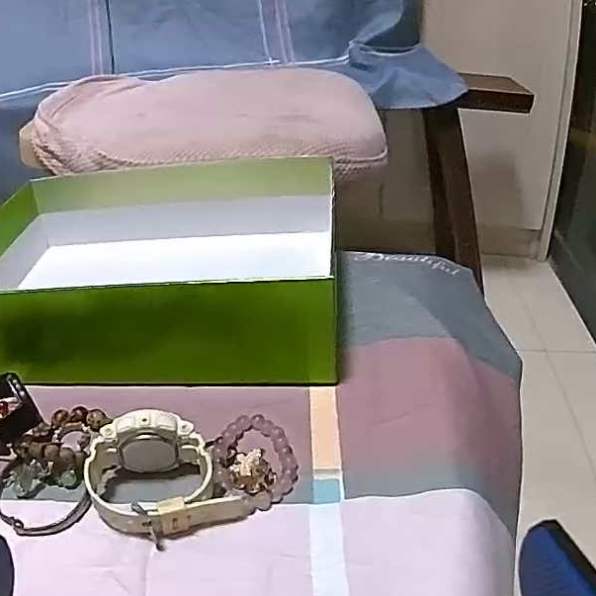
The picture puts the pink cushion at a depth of 59.7 cm.
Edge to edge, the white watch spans 6.2 cm.
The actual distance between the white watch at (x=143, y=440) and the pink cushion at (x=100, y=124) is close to 43.4 cm.
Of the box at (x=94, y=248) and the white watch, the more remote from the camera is the box.
